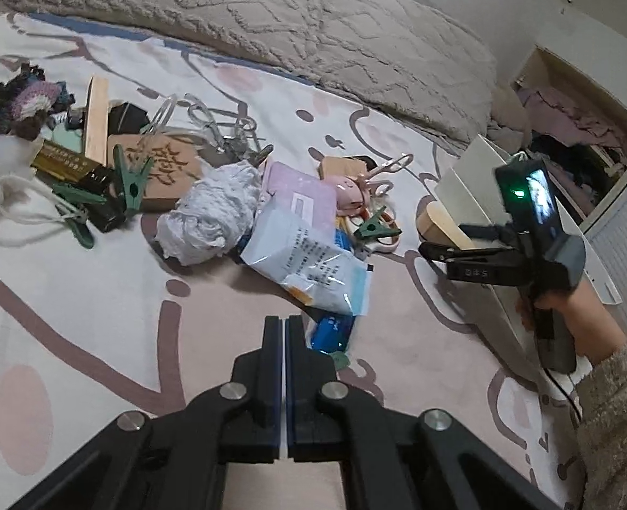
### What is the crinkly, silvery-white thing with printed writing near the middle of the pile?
A plastic packet

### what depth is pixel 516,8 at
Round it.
1.01 meters

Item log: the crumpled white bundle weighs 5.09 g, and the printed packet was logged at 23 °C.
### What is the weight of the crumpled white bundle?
The crumpled white bundle weighs 5.09 g.

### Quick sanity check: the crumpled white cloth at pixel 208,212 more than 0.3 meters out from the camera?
No

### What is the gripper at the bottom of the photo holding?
Nothing

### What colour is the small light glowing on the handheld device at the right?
Green

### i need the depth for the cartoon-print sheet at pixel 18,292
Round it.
0.11 meters

